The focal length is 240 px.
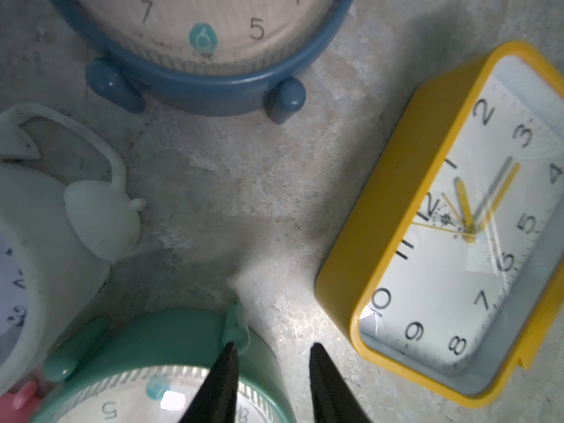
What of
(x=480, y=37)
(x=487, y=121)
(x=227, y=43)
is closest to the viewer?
(x=227, y=43)

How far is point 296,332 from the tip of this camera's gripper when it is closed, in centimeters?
5.7

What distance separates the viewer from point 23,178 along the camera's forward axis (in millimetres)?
86

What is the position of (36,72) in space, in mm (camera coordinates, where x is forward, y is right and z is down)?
(106, -113, -60)

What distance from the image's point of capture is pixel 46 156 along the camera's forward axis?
0.107 metres

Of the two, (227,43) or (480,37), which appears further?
(480,37)

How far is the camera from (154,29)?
8.8 centimetres

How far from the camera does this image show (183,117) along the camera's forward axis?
121mm

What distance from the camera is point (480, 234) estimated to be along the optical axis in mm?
124

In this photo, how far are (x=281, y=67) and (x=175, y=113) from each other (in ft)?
0.200

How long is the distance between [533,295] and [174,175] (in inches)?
7.76

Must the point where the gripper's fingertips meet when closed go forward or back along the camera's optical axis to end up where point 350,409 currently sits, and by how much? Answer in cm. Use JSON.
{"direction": "back", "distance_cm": 3.3}

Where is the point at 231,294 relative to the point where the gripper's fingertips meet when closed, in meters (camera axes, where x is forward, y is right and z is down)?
(0.041, -0.026, -0.007)

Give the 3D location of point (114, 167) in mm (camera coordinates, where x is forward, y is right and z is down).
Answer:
(111, -80, -20)

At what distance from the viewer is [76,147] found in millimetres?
111

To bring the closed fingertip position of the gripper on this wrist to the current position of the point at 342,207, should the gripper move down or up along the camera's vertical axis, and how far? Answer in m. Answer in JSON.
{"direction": "up", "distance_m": 0.054}

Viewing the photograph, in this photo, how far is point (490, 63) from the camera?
4.01 inches

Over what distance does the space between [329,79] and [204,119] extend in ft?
0.231

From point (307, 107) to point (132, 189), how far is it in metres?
0.100

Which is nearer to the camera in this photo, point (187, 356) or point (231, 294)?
point (187, 356)

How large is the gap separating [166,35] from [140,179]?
0.063 m

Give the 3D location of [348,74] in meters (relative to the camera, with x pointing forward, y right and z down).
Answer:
(0.133, 0.036, -0.071)

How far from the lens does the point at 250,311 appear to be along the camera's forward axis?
138 millimetres

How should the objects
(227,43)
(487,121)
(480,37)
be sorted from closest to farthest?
(227,43)
(487,121)
(480,37)

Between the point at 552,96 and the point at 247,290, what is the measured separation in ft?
0.564

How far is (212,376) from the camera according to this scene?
72mm
